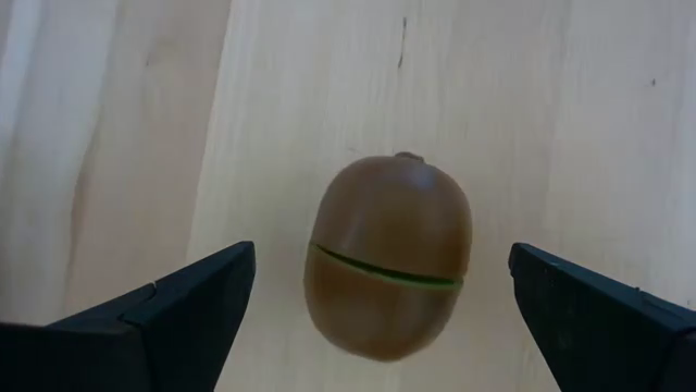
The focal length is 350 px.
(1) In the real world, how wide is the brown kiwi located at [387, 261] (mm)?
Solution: 46 millimeters
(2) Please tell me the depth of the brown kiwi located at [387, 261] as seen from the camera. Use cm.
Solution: 9.4 centimeters
